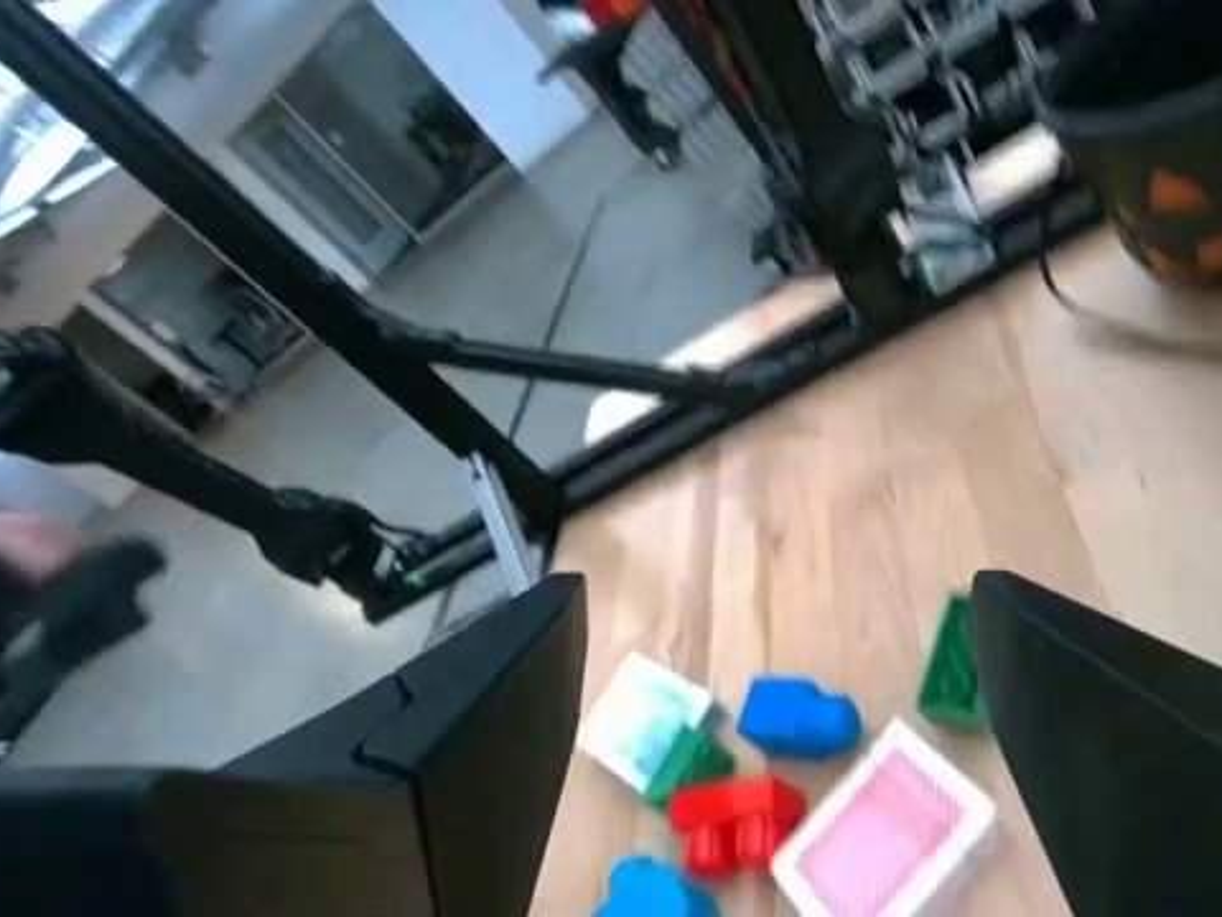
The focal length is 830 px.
Q: What is the Euclidean distance between the blue block at x=798, y=722 and the green block at x=950, y=689?
1. 3 inches 2. 2 inches
A: 1
Q: Planning a pinch grasp: is the blue block at x=798, y=722 narrower than the 0.78 inches finger gap?
1. No 2. Yes
A: 1
Q: How far is the green block at x=950, y=689 from me, looking through this camera?
1. 56 inches 2. 15 inches 3. 23 inches 4. 36 inches
A: 2
